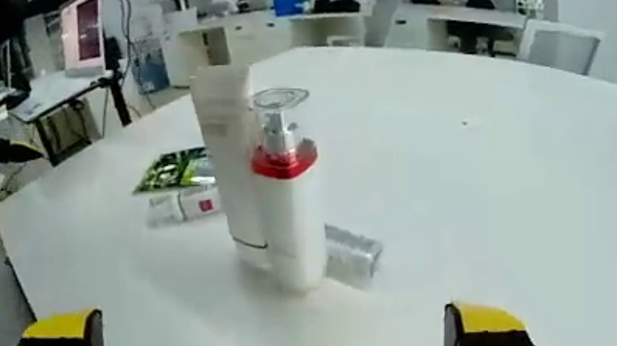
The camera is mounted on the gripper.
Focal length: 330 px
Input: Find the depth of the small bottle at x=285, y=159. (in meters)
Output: It's about 0.211 m away.
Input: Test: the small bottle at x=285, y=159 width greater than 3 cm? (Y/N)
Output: Y.
